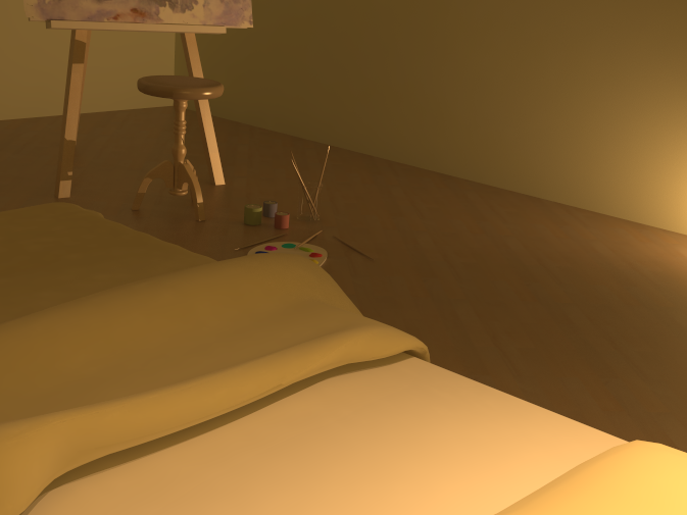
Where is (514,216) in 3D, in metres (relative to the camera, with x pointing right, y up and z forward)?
(0.81, 0.19, 4.24)

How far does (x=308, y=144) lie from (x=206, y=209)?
1625mm

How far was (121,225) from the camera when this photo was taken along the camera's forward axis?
7.30 feet

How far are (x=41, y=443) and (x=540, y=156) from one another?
377cm

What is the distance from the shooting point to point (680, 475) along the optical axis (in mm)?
1067

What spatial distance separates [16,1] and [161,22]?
168 centimetres

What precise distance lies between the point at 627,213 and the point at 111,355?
334 cm

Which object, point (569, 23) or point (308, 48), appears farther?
point (308, 48)

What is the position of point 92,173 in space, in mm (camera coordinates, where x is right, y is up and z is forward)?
(-1195, 401, 4369)

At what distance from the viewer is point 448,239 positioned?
381 cm

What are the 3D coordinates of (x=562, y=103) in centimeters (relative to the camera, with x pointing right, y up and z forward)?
(109, 77, 444)

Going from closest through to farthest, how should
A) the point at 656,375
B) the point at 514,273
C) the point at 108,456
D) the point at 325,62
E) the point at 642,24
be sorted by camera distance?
the point at 108,456 → the point at 656,375 → the point at 514,273 → the point at 642,24 → the point at 325,62

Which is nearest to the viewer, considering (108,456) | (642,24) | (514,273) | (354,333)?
(108,456)

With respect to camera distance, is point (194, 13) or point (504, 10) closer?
point (194, 13)

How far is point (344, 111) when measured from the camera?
17.6ft

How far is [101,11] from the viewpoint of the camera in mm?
3872

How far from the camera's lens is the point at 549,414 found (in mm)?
1542

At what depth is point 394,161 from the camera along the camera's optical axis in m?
5.18

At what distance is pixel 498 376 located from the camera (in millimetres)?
2565

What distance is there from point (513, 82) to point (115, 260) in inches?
121

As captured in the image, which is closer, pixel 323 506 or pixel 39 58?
pixel 323 506

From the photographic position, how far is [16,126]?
206 inches

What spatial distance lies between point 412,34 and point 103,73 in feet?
6.93
